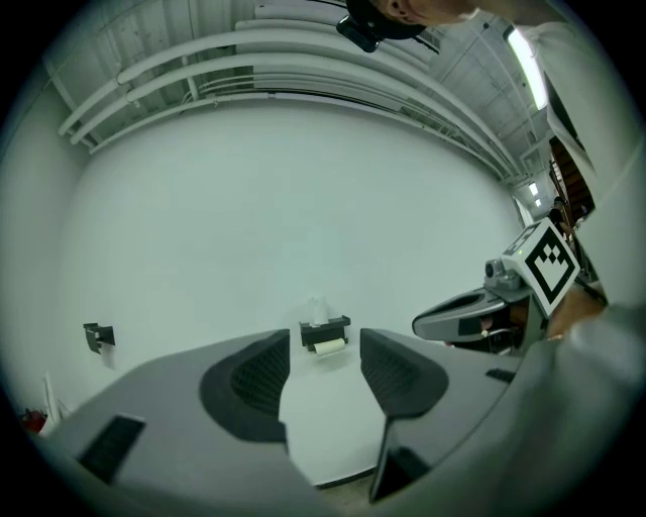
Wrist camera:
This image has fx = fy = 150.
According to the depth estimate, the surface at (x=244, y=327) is 47.6 cm from the camera.
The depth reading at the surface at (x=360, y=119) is 92.7 cm.
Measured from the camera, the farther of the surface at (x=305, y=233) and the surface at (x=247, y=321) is the surface at (x=305, y=233).
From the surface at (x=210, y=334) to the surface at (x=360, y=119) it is 159.1 cm.
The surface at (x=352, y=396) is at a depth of 49.3 cm.
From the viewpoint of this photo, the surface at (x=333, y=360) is 51.4 cm away.
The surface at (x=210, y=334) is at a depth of 44.0 cm.
